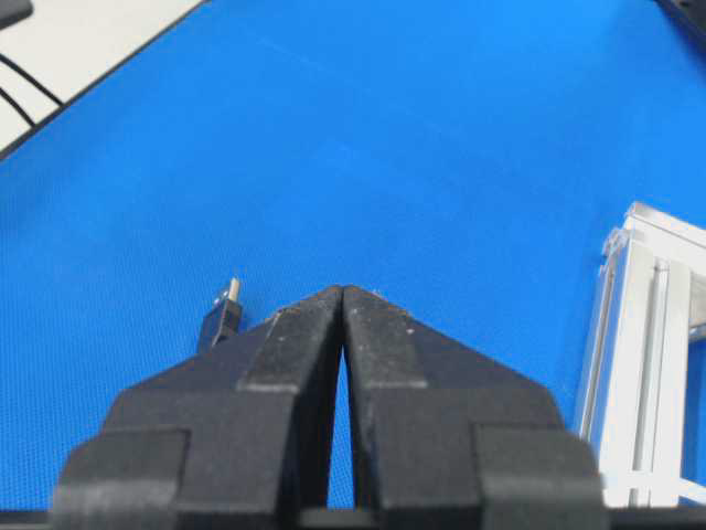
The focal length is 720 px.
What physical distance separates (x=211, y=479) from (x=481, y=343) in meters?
0.221

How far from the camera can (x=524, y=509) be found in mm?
76

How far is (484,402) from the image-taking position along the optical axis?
0.091 meters

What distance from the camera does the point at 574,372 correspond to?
28.9 centimetres

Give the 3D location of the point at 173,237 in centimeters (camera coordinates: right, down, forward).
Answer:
(-7.2, -1.5, 29.5)

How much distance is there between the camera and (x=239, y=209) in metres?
0.313

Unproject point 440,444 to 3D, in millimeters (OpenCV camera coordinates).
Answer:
(10, 19, 81)

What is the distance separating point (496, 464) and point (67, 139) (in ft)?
0.964

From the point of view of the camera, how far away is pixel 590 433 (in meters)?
0.262

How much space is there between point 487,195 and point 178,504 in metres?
0.294

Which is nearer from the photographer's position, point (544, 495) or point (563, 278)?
point (544, 495)

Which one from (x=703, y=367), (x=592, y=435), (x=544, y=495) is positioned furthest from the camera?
(x=703, y=367)

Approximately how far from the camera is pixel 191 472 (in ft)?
0.259

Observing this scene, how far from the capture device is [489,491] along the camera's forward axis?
0.077 metres

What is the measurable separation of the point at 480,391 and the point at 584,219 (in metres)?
0.282

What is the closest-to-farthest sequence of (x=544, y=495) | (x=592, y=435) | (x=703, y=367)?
1. (x=544, y=495)
2. (x=592, y=435)
3. (x=703, y=367)

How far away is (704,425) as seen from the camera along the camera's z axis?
0.283 m

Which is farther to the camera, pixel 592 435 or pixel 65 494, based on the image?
pixel 592 435

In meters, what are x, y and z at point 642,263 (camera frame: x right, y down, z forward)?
(0.126, -0.005, 0.308)

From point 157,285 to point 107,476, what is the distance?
0.675 ft

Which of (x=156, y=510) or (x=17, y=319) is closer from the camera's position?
(x=156, y=510)

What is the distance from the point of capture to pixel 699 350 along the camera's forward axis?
310mm

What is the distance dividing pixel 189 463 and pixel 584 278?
0.277 m
